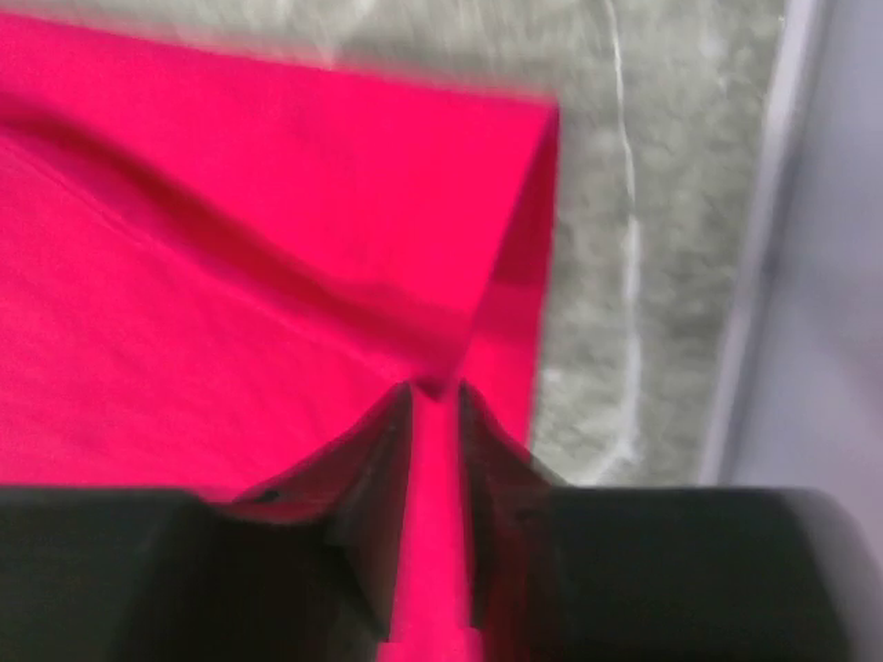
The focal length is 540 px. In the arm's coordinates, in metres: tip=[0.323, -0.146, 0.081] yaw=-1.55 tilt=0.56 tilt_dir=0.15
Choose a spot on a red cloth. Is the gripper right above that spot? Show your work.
Red cloth: pixel (246, 244)
Where the gripper would land: (453, 326)
Error right in the image ≈ -0.080 m
Error up in the image ≈ 0.030 m
Image right, in the arm's axes = (cos(yaw), sin(yaw)) = (cos(-1.55), sin(-1.55)) = (0.021, -1.000)
Image up, in the arm's axes = (-sin(yaw), cos(yaw)) = (1.000, 0.021)
Move = error right × image right + error up × image up = -0.080 × (0.021, -1.000) + 0.030 × (1.000, 0.021) = (0.028, 0.081) m
Goal = tip + move = (0.323, -0.146) + (0.028, 0.081) = (0.351, -0.065) m
Length of the move = √(0.028² + 0.081²) = 0.086 m
Lined up (within 0.02 m)? 0.086 ≥ 0.02, so no
